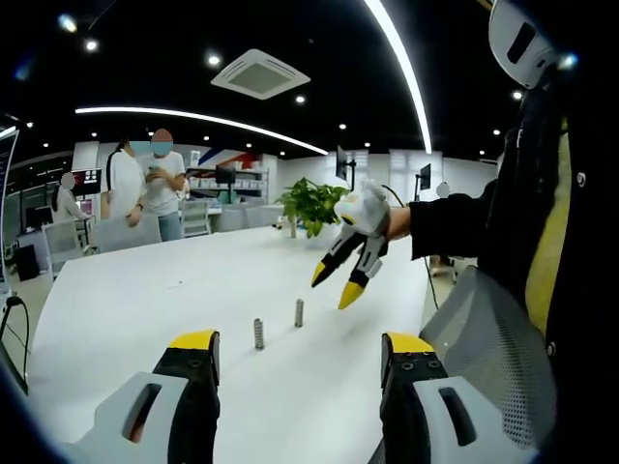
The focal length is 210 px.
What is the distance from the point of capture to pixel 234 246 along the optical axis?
3.254 feet

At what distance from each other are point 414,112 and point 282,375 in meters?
4.435

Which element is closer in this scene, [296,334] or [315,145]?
[296,334]

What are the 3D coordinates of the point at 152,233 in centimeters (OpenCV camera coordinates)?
(-109.7, -4.9, 117.6)

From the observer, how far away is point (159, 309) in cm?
36.2

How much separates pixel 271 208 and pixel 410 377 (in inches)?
71.85

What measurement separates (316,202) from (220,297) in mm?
613

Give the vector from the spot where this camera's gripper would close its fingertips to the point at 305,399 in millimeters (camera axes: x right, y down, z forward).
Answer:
(-2, 148, 90)

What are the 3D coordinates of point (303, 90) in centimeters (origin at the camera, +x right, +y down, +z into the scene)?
(-1.9, -258.8, 283.3)

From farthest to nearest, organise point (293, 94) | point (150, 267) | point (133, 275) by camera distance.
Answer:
point (293, 94) > point (150, 267) > point (133, 275)

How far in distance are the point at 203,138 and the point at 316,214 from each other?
226.54 inches

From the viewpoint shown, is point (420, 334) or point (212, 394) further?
point (420, 334)

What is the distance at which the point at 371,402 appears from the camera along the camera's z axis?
0.633ft

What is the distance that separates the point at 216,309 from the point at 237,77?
8.680 feet

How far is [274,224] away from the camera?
175.1 centimetres

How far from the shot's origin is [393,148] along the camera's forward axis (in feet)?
17.085

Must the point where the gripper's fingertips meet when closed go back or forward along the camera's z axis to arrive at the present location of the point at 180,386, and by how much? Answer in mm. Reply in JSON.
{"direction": "back", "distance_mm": 66}

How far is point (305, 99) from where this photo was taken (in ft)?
10.346

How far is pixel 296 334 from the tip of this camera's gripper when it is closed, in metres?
0.264

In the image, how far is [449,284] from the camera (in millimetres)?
2419

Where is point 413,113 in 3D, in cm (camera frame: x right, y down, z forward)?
(217.1, -252.1, 305.3)

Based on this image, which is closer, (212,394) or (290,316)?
(212,394)

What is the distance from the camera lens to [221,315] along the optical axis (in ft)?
1.281

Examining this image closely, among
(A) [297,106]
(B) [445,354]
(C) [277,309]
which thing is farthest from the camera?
(A) [297,106]

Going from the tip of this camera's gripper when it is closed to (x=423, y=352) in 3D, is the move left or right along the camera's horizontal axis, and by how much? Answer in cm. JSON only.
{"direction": "right", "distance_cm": 5.7}

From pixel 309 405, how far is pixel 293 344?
13.2cm

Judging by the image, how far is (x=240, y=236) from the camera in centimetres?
122.8
